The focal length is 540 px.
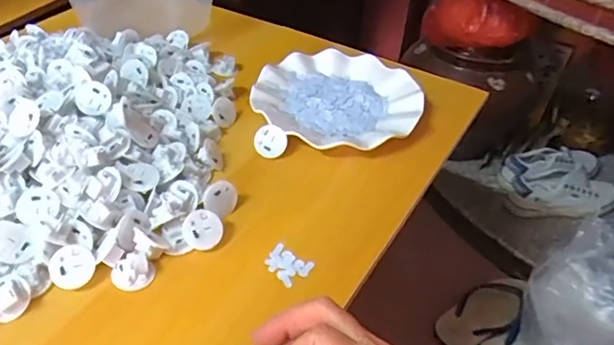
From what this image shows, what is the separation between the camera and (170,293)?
0.425m

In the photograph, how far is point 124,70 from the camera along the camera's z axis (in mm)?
577

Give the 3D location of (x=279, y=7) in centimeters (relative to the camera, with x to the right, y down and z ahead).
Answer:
(-7.7, -45.7, 146.2)

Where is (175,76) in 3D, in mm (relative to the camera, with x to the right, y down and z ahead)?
(-153, -111, 609)

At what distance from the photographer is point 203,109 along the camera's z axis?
573 mm

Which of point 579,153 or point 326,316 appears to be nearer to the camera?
point 326,316

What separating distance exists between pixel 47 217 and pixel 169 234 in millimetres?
98

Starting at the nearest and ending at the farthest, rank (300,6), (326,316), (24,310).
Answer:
(326,316)
(24,310)
(300,6)

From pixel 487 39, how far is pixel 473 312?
53.5 centimetres

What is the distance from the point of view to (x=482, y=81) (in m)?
1.141

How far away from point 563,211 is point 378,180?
2.497 ft

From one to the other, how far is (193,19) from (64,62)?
0.922 feet

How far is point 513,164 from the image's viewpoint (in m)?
1.208

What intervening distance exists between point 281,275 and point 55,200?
0.647 feet

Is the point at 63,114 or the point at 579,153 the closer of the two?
the point at 63,114

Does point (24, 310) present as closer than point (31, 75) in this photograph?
Yes

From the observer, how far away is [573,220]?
3.859 feet

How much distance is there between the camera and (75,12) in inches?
28.25

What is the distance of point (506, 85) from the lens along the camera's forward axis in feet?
3.766

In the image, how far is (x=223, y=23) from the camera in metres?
0.809

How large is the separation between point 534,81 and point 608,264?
1.316ft

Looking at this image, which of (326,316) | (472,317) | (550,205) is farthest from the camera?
(550,205)

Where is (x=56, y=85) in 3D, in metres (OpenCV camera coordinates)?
(-0.274, -0.094, 0.562)
